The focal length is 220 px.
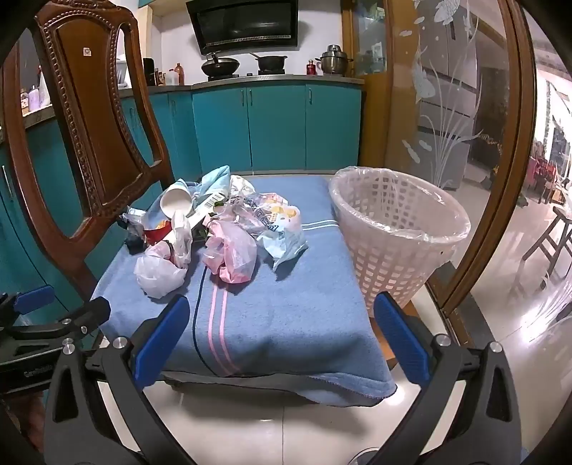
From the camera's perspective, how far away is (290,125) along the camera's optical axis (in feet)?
4.86

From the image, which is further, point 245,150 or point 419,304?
point 245,150

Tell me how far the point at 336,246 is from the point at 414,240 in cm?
11.8

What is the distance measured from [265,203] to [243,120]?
4.480 feet

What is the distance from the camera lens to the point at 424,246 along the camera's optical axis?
0.844ft

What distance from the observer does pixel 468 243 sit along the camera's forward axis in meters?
0.53

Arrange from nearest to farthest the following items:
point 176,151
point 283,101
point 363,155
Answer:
point 176,151 → point 283,101 → point 363,155

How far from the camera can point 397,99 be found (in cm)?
91.0

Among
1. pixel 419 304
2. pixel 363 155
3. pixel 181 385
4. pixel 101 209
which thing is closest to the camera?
pixel 101 209

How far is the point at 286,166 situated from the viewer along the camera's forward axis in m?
1.68

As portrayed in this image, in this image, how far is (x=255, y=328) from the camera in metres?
0.22

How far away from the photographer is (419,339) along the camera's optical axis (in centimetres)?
6.7

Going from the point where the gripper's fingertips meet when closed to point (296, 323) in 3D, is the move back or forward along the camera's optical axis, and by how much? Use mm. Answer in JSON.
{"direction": "forward", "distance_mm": 96}

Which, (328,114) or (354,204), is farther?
(328,114)

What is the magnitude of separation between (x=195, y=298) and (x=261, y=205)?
0.18 meters

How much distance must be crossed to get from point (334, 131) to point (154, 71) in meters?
1.42

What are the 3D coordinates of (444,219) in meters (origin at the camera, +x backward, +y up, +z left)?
(-0.353, 0.026, -0.324)

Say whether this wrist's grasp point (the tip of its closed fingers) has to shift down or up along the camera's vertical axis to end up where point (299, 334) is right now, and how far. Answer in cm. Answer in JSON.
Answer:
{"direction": "down", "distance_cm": 7.2}

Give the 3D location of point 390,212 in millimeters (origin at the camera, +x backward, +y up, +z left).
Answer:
(-500, 50, -267)

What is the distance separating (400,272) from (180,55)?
2.39m

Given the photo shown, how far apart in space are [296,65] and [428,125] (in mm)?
1447

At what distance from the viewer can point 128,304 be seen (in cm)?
24.2

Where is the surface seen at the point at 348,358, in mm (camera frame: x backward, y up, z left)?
(-214, -144, -75)

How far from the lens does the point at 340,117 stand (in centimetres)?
143.6

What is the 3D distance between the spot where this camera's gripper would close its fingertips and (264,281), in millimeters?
152

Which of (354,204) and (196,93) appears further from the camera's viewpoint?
(196,93)

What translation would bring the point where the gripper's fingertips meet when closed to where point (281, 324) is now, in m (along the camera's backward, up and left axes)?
(-0.095, -0.063, 0.003)
